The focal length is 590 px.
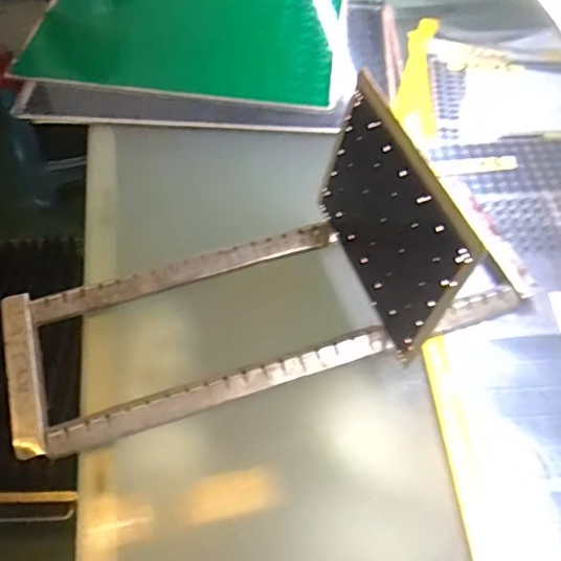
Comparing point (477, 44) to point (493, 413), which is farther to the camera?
point (477, 44)

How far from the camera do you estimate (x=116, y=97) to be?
2.751 feet

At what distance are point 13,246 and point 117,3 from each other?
56.4 cm

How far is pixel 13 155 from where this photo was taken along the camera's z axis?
164.3 centimetres

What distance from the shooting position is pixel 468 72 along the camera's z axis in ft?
2.89

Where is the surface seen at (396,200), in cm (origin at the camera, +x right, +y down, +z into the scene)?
(10.8, -7.5, 54.9)

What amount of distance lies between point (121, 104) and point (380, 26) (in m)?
0.43

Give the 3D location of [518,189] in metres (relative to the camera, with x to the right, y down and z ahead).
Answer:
(0.299, -0.114, 0.739)

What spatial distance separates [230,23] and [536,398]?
81.3 cm

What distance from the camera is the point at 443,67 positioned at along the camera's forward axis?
2.895 ft

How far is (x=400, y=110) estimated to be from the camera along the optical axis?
80.5 cm

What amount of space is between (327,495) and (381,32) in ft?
2.33

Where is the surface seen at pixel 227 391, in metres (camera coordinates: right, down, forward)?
(-0.051, 0.108, 0.571)

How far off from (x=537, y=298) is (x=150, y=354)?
43.4 cm

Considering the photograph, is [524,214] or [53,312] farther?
[524,214]

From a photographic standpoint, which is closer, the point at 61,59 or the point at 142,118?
the point at 142,118

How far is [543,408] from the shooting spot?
0.58 m

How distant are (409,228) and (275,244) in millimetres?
188

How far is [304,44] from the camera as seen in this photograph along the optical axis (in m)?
0.93

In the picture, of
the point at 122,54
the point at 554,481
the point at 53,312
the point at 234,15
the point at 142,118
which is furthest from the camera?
the point at 122,54

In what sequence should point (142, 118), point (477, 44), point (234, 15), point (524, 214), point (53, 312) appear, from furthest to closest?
point (234, 15)
point (477, 44)
point (142, 118)
point (524, 214)
point (53, 312)

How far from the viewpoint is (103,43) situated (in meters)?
1.17

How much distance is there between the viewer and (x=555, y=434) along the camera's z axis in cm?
56.5
